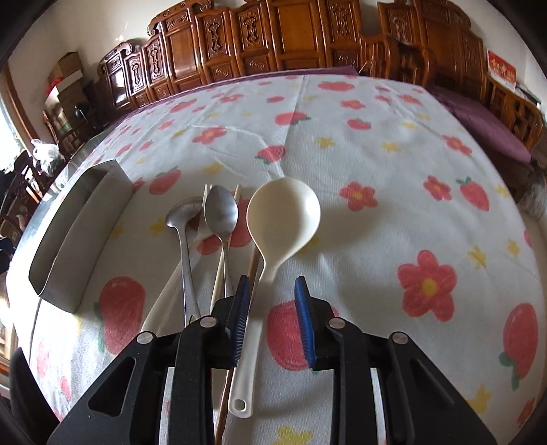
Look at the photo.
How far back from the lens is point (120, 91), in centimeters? about 107.9 cm
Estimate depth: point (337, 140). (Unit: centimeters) about 22.7 cm
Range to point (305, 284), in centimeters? about 11.1 cm
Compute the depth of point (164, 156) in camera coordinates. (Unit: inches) about 11.2 in
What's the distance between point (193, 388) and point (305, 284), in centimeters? about 7.9 cm
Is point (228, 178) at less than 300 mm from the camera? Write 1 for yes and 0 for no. 1
